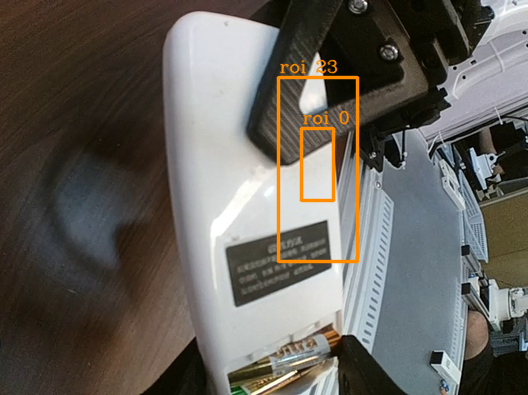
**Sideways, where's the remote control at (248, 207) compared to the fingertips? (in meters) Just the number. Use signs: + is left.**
0.007

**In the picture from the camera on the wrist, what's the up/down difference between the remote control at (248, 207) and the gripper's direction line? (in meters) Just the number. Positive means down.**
-0.057

